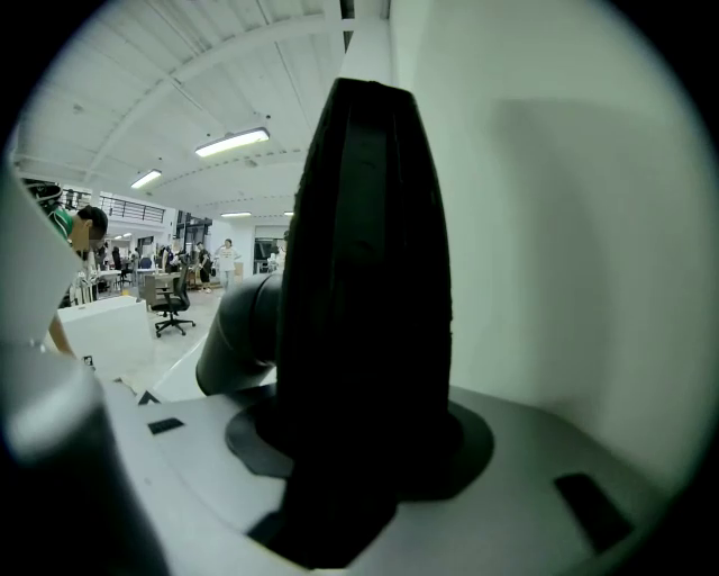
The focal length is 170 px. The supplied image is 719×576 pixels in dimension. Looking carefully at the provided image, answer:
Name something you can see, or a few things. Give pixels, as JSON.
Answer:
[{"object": "black floor nozzle", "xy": [365, 281]}, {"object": "office chair", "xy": [174, 302]}]

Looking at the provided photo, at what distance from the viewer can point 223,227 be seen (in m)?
4.547

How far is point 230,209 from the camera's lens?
166.64 inches

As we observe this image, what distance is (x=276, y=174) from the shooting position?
298.1 centimetres
